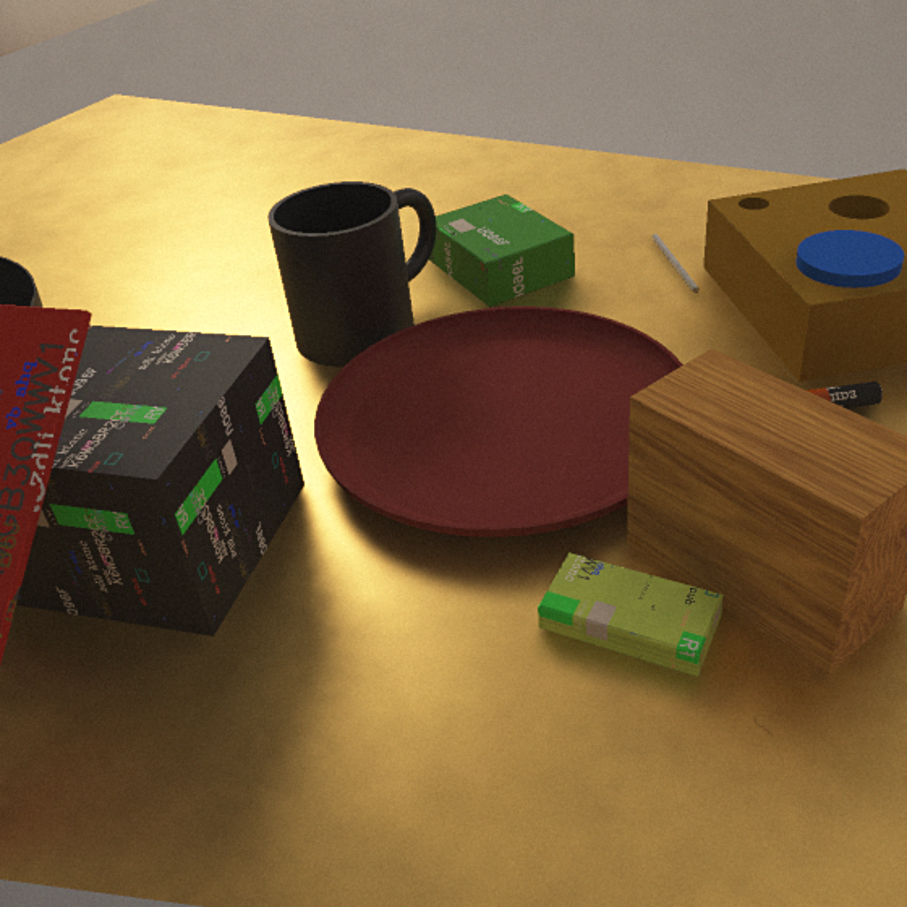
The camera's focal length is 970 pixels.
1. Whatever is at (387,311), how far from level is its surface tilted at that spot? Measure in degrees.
90
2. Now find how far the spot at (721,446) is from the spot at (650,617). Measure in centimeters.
6.6
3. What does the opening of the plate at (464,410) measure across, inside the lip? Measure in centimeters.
17.2
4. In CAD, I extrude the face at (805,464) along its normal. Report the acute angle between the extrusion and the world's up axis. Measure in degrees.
0
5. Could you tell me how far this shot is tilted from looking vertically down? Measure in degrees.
53
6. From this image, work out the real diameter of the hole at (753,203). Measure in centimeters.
1.6
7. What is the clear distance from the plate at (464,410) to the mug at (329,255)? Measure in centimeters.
0.5
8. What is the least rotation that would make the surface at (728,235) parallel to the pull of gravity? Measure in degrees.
1
